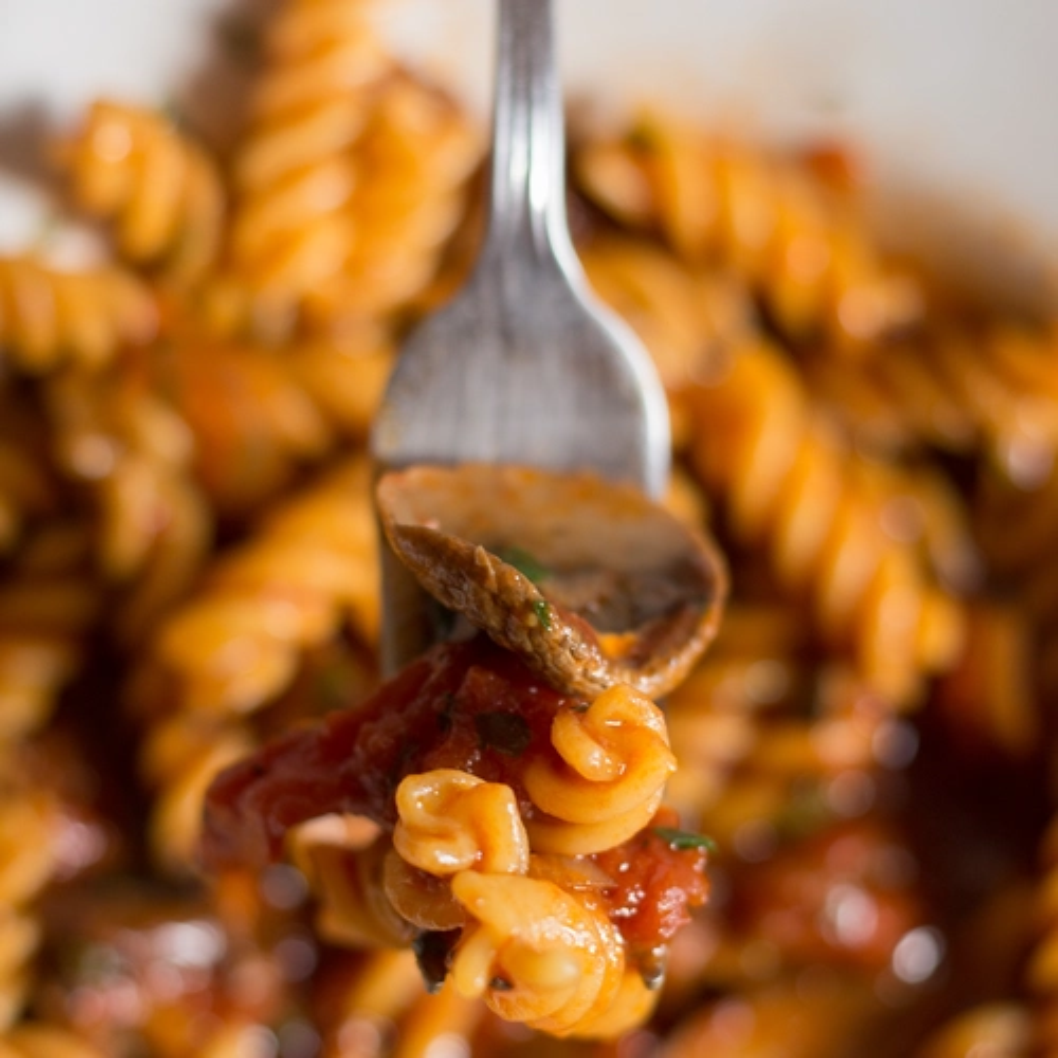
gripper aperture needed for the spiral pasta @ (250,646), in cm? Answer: About 1.3 centimetres
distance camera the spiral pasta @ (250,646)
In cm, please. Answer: About 19.7 centimetres
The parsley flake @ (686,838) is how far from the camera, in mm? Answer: About 140 millimetres
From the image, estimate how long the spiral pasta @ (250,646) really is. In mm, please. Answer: About 44 millimetres
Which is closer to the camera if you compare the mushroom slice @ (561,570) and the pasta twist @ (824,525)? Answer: The mushroom slice
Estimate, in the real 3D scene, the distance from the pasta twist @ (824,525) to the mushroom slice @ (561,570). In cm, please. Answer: About 7.2 centimetres
